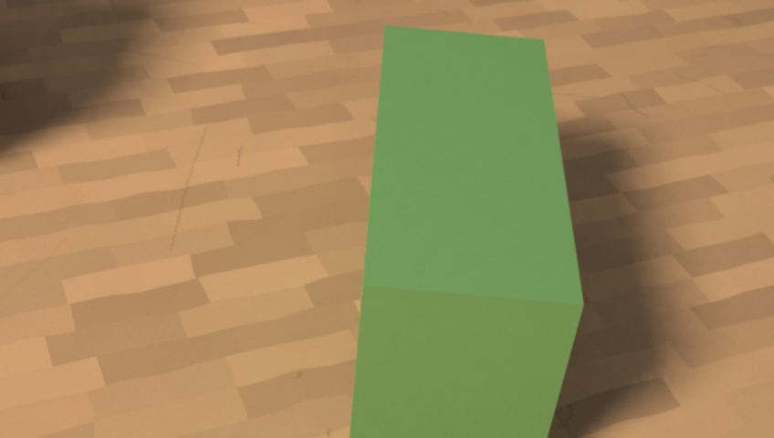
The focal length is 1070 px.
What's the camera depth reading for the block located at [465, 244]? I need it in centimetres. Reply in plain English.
The block located at [465, 244] is at a depth of 21.4 cm.
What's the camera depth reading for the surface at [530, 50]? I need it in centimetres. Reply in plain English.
The surface at [530, 50] is at a depth of 27.6 cm.
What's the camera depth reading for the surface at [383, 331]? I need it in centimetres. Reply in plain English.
The surface at [383, 331] is at a depth of 21.0 cm.
